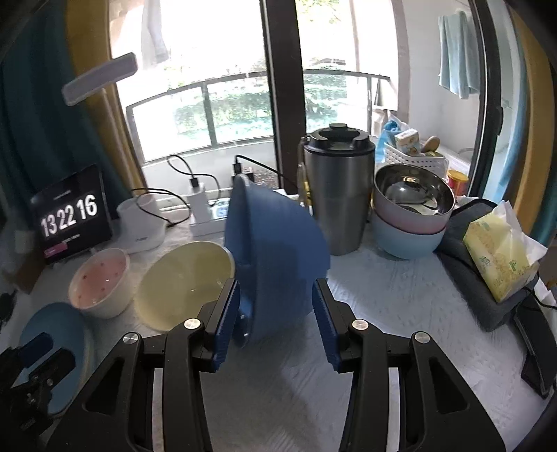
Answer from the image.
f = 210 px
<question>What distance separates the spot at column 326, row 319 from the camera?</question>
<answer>From the lens, the spot at column 326, row 319 is about 8cm away.</answer>
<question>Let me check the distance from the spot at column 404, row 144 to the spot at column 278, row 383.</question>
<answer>The distance separating the spot at column 404, row 144 and the spot at column 278, row 383 is roughly 38cm.</answer>
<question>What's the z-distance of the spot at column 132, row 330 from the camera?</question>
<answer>The distance between the lens and the spot at column 132, row 330 is 21cm.</answer>
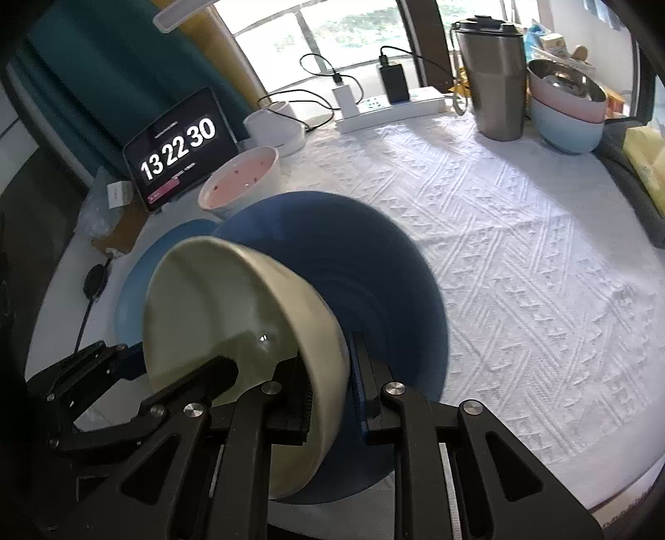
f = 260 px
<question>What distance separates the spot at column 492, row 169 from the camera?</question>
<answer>From the lens, the spot at column 492, row 169 is about 23cm away.</answer>
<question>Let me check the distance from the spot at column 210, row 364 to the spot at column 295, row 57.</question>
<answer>The distance separating the spot at column 210, row 364 and the spot at column 295, row 57 is roughly 206cm.</answer>
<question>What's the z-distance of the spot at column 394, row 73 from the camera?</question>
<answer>The distance between the lens and the spot at column 394, row 73 is 29cm.</answer>
